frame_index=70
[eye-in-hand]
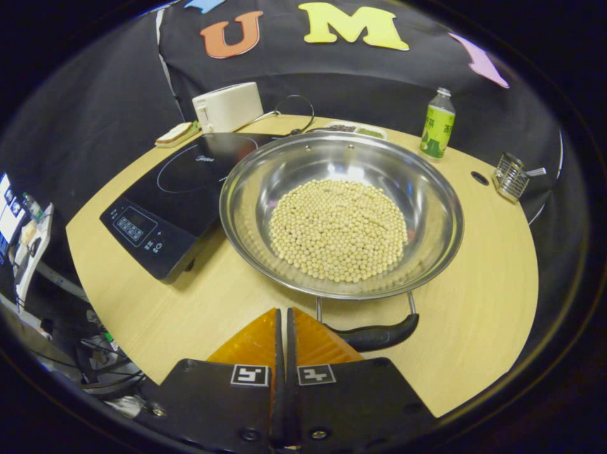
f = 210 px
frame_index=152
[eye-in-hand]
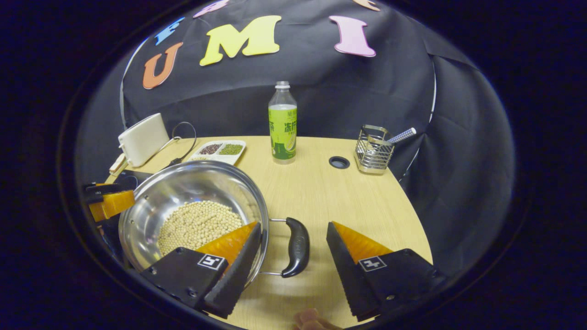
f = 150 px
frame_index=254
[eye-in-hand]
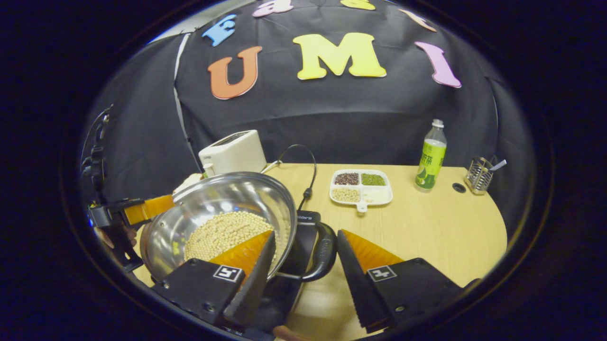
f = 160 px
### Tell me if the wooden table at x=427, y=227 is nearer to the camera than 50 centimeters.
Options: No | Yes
Yes

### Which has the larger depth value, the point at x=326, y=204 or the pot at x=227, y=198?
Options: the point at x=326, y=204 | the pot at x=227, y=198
the point at x=326, y=204

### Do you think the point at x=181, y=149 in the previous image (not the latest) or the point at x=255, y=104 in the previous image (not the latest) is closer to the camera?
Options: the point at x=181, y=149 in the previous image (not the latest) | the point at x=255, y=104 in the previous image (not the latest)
the point at x=181, y=149 in the previous image (not the latest)

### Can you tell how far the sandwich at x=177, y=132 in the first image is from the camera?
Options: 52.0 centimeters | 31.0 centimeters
52.0 centimeters

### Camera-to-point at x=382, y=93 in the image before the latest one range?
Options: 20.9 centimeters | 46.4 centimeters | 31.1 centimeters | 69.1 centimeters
46.4 centimeters

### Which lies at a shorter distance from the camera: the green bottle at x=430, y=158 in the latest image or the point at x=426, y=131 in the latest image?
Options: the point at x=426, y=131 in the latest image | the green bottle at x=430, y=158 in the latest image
the green bottle at x=430, y=158 in the latest image

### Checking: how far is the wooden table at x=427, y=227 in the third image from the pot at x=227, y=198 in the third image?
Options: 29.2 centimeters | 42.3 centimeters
42.3 centimeters

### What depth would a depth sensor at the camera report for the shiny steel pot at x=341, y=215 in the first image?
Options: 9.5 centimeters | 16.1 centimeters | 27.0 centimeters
27.0 centimeters

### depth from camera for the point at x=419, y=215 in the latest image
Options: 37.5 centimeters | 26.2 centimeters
26.2 centimeters

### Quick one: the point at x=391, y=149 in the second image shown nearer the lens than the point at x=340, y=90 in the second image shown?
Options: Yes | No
Yes

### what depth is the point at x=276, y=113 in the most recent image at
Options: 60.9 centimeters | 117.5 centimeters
60.9 centimeters

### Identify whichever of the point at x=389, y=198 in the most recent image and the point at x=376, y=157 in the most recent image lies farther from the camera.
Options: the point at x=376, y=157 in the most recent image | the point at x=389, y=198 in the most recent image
the point at x=376, y=157 in the most recent image

